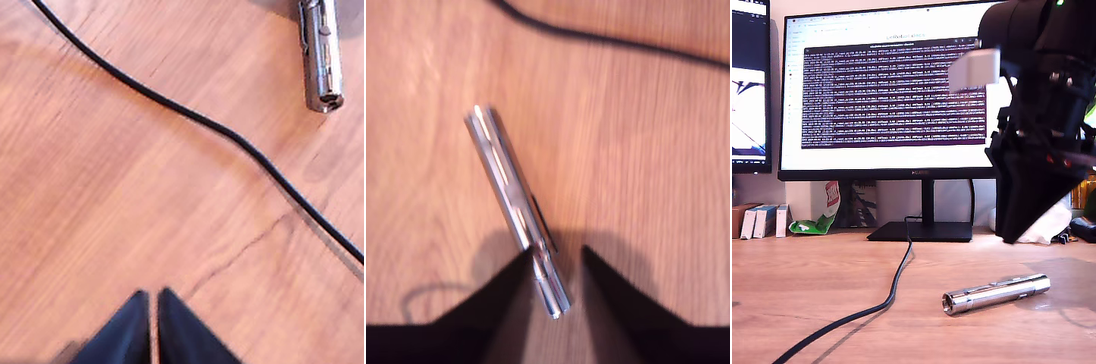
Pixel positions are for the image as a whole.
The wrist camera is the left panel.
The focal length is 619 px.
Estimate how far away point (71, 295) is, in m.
0.28
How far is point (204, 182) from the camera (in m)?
0.32
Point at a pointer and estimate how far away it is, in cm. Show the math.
Position in the image: (317, 54)
Edge pixels: (301, 39), (338, 35)
Span in the image = √((338 - 301)² + (39 - 35)²) = 37 px
Physical span ≈ 2.2 cm
Depth = focal length · physical span / span in the image = 619 · 2.2 / 37 = 36.8 cm
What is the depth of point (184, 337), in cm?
10.6
